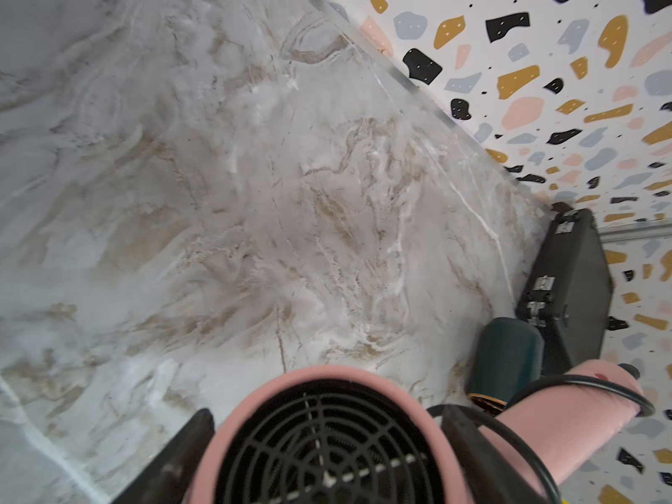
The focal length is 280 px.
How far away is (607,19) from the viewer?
0.979 feet

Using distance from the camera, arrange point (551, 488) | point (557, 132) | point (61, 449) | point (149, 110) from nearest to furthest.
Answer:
1. point (551, 488)
2. point (61, 449)
3. point (149, 110)
4. point (557, 132)

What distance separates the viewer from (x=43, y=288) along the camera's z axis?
160 millimetres

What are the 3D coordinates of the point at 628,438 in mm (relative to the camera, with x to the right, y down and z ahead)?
(621, 371, 606)

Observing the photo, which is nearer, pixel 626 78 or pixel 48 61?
pixel 48 61

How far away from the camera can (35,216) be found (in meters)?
0.160

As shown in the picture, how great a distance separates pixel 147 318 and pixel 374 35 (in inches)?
14.38

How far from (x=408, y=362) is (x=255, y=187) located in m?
0.251

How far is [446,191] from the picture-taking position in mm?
405

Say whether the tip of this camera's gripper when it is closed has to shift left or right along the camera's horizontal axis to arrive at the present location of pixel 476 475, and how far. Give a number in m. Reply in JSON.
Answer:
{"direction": "right", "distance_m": 0.034}

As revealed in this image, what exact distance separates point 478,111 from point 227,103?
0.359 meters

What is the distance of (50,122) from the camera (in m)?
0.168

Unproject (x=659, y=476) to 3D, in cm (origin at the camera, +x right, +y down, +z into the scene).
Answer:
(64.1, 41.5, 56.3)

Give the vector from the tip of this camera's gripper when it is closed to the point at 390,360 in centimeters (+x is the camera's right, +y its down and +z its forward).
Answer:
(6.4, 6.2, 22.5)

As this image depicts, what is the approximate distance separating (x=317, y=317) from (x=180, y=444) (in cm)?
20.5

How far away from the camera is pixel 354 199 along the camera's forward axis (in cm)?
30.5

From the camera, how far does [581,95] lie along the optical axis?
1.246 ft

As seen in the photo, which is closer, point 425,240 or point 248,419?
point 248,419

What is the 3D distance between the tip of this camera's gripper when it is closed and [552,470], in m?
0.119

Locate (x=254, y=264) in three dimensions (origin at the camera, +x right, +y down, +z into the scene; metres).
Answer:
(-0.069, 0.010, 0.234)

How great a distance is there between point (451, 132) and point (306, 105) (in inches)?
9.75

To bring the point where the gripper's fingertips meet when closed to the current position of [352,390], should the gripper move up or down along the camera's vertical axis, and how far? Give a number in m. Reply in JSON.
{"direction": "up", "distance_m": 0.019}

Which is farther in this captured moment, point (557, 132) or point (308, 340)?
point (557, 132)

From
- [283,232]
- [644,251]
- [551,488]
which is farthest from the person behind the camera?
[644,251]

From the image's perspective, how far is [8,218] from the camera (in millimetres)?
154

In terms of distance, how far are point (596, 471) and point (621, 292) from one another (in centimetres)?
38.0

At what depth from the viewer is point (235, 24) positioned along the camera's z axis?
24.2cm
